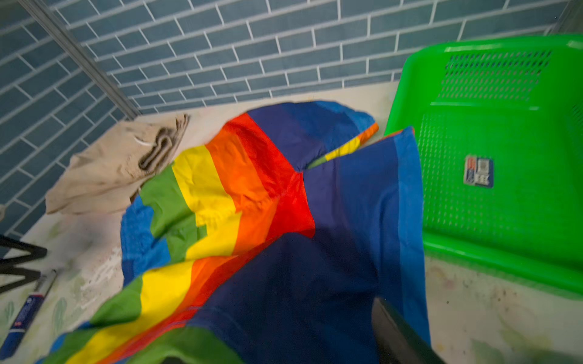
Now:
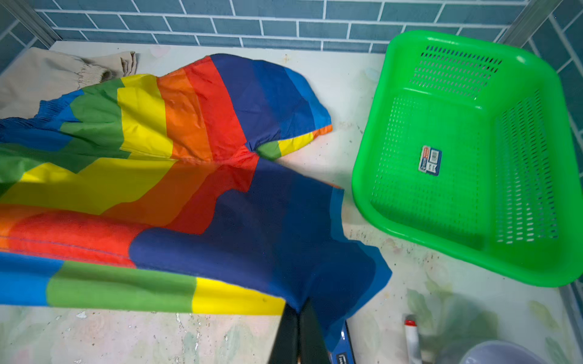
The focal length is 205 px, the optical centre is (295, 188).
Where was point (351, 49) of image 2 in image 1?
[373, 82]
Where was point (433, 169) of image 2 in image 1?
[484, 181]
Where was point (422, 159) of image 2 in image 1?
[467, 171]
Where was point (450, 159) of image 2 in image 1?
[507, 168]
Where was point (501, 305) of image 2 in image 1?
out of view
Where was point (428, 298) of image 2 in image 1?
[509, 355]
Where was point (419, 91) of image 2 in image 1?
[452, 104]
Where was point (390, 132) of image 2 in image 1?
[422, 147]
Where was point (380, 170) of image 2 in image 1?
hidden
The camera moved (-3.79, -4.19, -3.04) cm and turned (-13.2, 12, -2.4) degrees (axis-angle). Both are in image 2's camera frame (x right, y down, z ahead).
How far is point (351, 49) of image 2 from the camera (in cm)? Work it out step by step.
Same point in image 1: (373, 82)
Lens distortion: small, but non-square pixels can throw off triangulation
Estimated depth ≈ 53.7 cm
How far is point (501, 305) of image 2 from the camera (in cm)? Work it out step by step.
Same point in image 1: out of view, so can't triangulate
Estimated depth ≈ 28.9 cm
